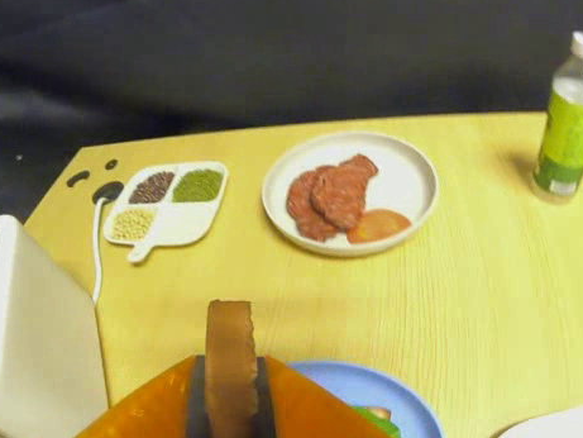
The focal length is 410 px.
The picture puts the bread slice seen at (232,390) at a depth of 112 millimeters.
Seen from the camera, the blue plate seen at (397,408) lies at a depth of 288 millimeters.
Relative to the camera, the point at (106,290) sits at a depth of 442 millimeters.
